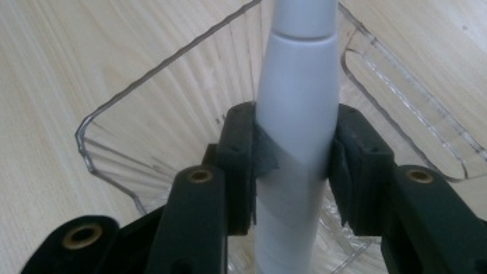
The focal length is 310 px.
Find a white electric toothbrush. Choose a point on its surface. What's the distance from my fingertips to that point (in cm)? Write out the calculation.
Where the fingertips would meet: at (286, 123), depth: about 11.2 cm
White electric toothbrush: at (298, 84), depth: about 7.6 cm
Ahead = object depth - fingertip depth = 7.6 - 11.2 = -3.6 cm
Right of the fingertips: about 0.0 cm
Down from the fingertips: about -1.2 cm
Straight-line distance = sqrt(ahead^2 + right^2 + down^2) = sqrt((-3.6)^2 + 0.0^2 + (-1.2)^2) = 3.8 cm
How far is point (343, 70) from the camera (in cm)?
21.9
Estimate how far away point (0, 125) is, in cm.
20.4
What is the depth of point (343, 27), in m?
0.231
